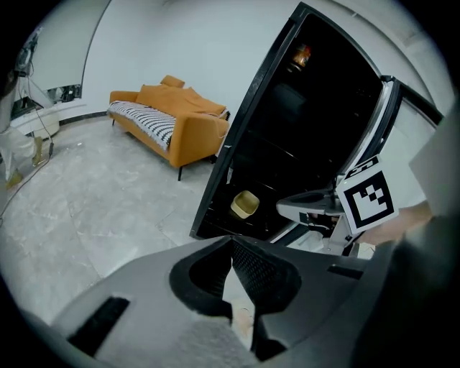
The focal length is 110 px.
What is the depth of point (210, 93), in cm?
96.6
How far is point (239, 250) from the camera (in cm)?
8.9
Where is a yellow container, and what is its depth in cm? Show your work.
Position in the image: (244, 205)
Endpoints: (235, 197), (254, 212)
Apparent size = √((254 - 235)² + (212 - 197)²) = 24 px
Real size ≈ 12.0 cm
Depth = focal length × real size / apparent size = 110 × 12.0 / 24 = 55.0 cm
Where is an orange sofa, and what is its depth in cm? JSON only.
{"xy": [190, 136], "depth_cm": 67.2}
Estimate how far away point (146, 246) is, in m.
0.417
